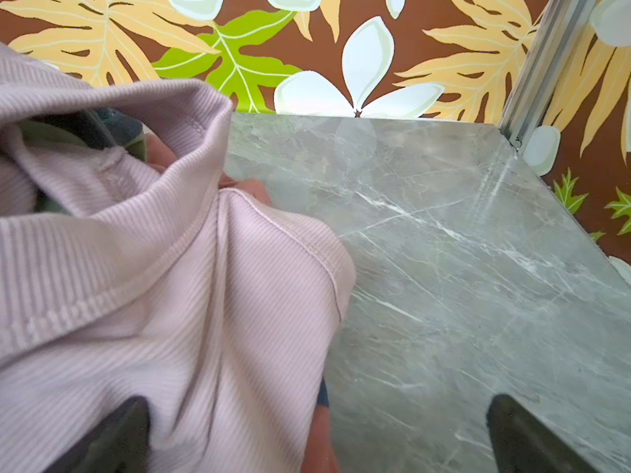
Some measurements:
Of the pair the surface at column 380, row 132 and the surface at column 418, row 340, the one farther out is the surface at column 380, row 132.
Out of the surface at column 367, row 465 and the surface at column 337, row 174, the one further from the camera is the surface at column 337, row 174.
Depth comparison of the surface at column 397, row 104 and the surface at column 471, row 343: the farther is the surface at column 397, row 104.
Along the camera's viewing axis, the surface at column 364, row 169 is 35.7 centimeters out.
